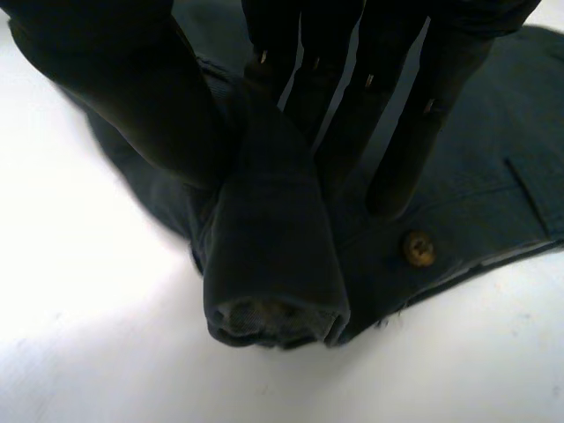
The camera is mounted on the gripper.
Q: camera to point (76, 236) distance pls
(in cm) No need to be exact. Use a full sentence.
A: Along the camera's viewing axis, point (76, 236) is 22 cm out.
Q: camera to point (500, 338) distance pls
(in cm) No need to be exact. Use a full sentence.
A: Along the camera's viewing axis, point (500, 338) is 21 cm out.
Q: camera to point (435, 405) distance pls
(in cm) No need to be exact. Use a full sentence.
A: Along the camera's viewing axis, point (435, 405) is 19 cm out.
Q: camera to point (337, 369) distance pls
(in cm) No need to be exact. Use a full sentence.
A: Along the camera's viewing axis, point (337, 369) is 20 cm out.
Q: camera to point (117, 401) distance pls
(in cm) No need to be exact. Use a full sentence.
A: Along the camera's viewing axis, point (117, 401) is 18 cm out.
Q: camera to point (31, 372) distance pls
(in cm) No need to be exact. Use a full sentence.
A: Along the camera's viewing axis, point (31, 372) is 19 cm out.
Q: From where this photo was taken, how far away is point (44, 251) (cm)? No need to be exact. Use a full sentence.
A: Seen from the camera, point (44, 251) lies at a depth of 21 cm.
